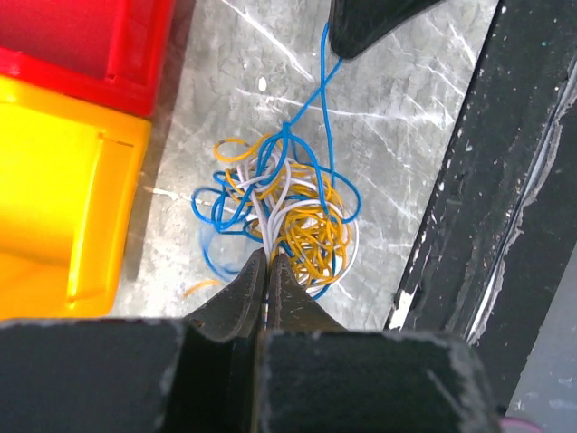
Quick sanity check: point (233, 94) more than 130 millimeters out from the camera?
yes
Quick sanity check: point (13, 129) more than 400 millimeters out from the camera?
no
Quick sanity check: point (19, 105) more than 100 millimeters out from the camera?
yes
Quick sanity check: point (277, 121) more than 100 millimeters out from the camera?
yes
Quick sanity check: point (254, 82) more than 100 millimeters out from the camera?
yes
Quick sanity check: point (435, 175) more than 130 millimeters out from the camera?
yes
